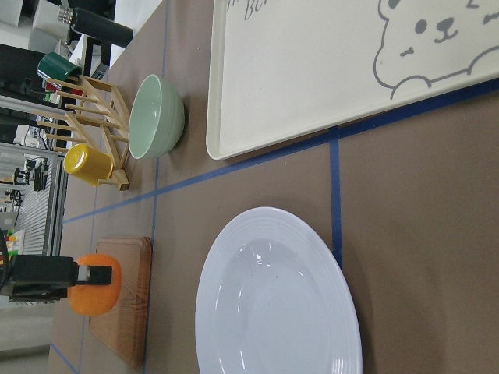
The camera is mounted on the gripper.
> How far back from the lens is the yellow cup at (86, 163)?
I'd say 719 millimetres.
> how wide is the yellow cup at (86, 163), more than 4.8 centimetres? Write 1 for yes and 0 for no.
1
